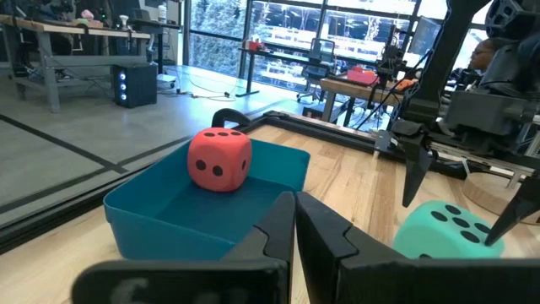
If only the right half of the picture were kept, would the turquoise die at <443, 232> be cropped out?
no
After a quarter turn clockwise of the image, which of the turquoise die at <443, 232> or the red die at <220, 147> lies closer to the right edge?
the red die
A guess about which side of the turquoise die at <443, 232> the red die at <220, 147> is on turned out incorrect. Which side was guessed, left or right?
right
